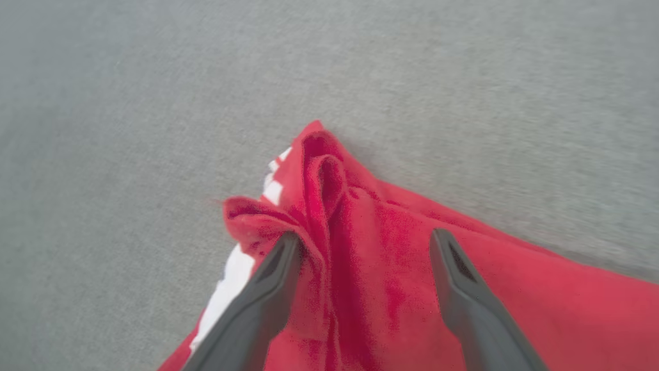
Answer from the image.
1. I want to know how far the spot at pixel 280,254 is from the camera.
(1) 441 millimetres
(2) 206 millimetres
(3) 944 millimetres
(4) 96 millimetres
4
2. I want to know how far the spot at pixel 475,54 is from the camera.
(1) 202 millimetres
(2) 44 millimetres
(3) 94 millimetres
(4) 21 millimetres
1
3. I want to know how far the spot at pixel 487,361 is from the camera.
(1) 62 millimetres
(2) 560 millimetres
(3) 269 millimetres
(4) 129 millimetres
1
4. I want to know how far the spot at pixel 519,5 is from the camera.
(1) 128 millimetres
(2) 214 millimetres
2
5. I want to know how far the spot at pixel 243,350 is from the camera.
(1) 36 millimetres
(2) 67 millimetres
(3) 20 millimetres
2
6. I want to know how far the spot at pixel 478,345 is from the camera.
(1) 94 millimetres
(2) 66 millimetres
2
